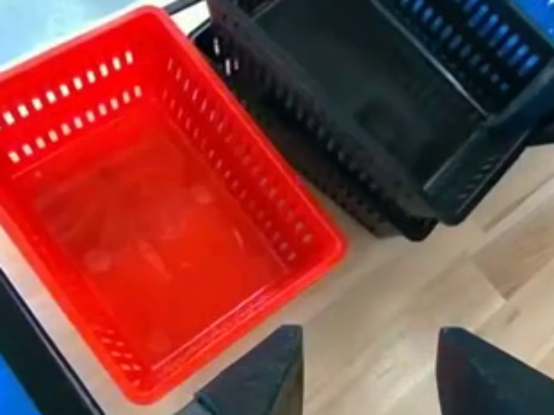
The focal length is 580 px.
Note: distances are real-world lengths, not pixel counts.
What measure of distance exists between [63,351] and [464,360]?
0.252 m

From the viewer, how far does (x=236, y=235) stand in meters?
0.319

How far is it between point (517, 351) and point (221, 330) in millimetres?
222

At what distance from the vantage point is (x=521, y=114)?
0.956 feet

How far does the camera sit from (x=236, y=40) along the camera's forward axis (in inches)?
12.32

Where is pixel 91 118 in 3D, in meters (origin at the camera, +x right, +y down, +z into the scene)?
(-0.098, -0.047, 0.322)

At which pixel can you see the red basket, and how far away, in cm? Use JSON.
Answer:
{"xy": [138, 223], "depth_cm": 31.5}

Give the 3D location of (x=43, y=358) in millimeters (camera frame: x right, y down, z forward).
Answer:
(-65, 42, 164)

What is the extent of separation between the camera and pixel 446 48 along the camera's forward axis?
0.377 meters

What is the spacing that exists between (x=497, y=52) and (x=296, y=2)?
0.431 feet

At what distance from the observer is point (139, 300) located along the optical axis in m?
0.299

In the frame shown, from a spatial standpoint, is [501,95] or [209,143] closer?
[209,143]

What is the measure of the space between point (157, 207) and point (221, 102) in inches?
2.84

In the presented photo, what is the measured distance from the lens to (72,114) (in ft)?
1.021

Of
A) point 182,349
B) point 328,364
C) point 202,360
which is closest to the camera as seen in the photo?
point 202,360

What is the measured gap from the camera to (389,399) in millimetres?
348

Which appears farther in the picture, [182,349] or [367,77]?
[367,77]

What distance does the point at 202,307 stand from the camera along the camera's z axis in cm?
30.2
